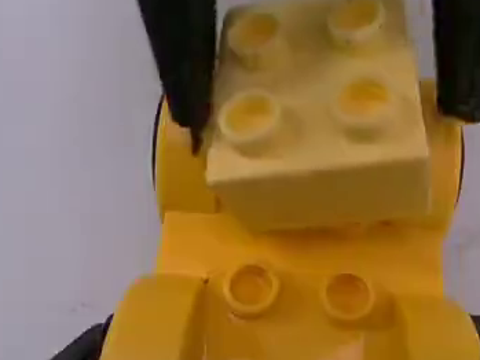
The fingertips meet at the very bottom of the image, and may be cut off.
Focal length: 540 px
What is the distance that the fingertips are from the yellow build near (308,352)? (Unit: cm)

1.1

